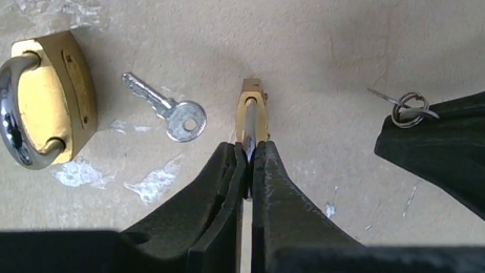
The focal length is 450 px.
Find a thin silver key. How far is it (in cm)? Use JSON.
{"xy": [183, 113], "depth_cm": 21.1}
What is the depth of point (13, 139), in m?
0.135
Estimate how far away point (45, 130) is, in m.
0.166
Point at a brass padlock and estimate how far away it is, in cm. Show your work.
Position in the image: (46, 113)
Edges: (30, 38), (58, 163)
Apparent size = √((58 − 30)² + (163 − 38)²) = 128 px
Physical size ≈ 4.5 cm
Distance from the camera = focal length × physical size / apparent size = 450 × 4.5 / 128 = 15.8 cm
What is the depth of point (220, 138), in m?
0.216
